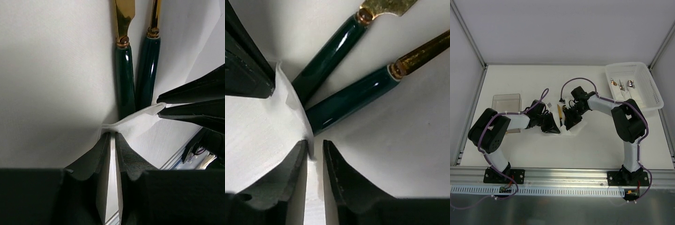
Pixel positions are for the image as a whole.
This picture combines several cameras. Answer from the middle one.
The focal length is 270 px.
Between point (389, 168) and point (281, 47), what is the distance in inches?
3.55

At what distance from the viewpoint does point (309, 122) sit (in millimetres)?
152

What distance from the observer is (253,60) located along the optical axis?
0.446ft

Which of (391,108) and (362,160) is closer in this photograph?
(391,108)

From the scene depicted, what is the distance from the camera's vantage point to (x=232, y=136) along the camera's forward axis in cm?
22.1

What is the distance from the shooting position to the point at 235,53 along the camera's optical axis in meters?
0.120

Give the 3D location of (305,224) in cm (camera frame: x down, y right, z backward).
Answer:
(9.2, -2.6, -21.8)

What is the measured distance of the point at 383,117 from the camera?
0.447 ft

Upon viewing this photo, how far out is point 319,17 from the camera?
0.434 feet

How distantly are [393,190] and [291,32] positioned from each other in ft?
0.342

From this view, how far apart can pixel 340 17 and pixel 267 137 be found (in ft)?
0.354

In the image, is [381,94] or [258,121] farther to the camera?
[258,121]

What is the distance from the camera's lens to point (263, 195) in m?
0.075

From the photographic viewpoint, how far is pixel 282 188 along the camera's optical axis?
0.082 m

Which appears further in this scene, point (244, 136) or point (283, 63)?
point (244, 136)

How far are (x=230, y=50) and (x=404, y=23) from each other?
75mm

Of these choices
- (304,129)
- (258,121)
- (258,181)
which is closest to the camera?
(258,181)

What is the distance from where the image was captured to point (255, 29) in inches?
6.16

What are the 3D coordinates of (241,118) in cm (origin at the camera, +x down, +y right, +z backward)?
(0.5, -7.4, -20.4)

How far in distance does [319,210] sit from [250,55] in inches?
4.89

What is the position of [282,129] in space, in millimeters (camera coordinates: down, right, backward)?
(11, -37, -180)

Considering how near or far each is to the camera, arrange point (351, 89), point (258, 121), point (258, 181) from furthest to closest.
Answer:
point (258, 121), point (351, 89), point (258, 181)
